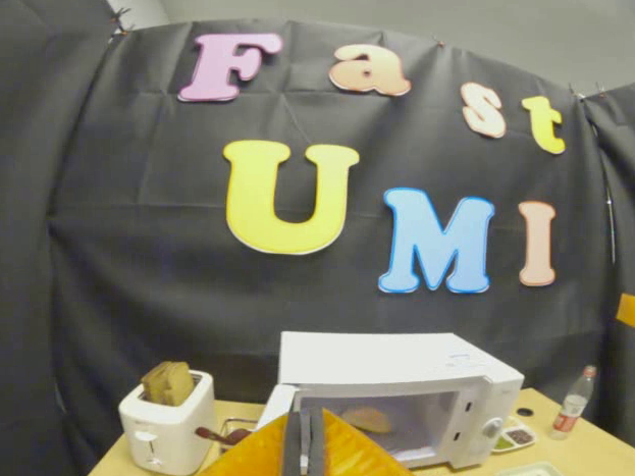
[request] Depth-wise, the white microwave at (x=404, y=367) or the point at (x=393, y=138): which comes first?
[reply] The white microwave at (x=404, y=367)
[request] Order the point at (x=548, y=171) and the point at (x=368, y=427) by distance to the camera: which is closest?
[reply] The point at (x=368, y=427)
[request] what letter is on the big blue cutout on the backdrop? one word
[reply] M
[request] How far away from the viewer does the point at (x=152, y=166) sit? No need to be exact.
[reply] 762 mm
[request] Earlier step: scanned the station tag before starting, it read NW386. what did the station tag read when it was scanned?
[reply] It read NW386
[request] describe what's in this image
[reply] A tabletop with a white microwave with its door open, a white toaster holding bread and a plastic bottle, in front of a black backdrop with colorful letters spelling "Fast UMI".
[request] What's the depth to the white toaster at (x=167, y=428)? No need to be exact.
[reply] 390 mm
